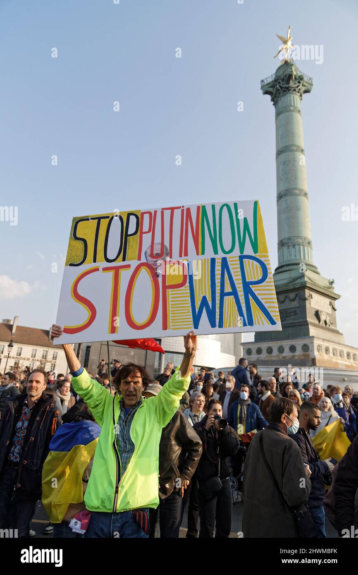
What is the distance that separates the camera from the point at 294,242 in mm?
32062

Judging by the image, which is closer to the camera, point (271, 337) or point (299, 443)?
point (299, 443)

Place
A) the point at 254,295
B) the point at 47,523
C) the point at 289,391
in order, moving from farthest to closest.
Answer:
1. the point at 289,391
2. the point at 47,523
3. the point at 254,295

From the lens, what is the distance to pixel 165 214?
437 centimetres

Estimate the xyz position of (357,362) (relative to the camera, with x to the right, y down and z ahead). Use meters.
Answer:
(14.55, 6.07, 29.19)

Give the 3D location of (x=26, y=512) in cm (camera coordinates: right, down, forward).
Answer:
(-164, 241, 385)

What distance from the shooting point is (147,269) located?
13.7ft

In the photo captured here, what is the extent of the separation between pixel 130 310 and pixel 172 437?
4.62 ft

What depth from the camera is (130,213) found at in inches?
176

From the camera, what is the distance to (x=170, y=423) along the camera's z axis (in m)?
3.86

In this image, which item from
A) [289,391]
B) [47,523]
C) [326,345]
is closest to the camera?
[47,523]

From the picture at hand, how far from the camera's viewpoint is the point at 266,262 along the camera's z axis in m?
3.91

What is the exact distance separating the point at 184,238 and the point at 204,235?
0.24 m

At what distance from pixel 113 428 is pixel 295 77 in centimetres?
4403

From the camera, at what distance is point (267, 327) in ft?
11.6

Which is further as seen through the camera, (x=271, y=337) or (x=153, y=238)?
(x=271, y=337)

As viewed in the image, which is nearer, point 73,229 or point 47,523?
point 73,229

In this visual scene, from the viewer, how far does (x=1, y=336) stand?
57.9 meters

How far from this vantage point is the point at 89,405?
2.95 metres

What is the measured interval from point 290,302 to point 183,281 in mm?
25846

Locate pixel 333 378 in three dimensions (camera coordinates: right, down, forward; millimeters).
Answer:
(9434, 5544, 21906)

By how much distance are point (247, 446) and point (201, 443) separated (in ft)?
10.5

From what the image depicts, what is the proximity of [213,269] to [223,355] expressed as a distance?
58.1 meters
